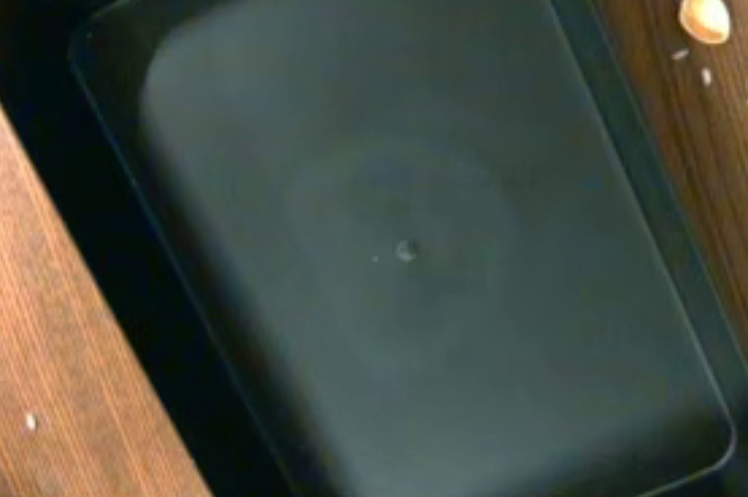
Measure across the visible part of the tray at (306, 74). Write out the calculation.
Actual size ≈ 19.4 cm
Edges: (134, 348), (644, 126)
Size in the image = √((644 − 134)² + (348 − 126)²) = 556 px
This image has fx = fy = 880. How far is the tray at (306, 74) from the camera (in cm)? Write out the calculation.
Depth = focal length × actual size ÷ size in the image = 880 × 19.4 ÷ 556 = 30.7 cm
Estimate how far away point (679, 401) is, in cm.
33.1
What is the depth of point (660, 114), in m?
0.313
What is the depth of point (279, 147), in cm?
32.0
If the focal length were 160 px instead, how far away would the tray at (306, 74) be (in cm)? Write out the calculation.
Depth = focal length × actual size ÷ size in the image = 160 × 19.4 ÷ 556 = 5.6 cm
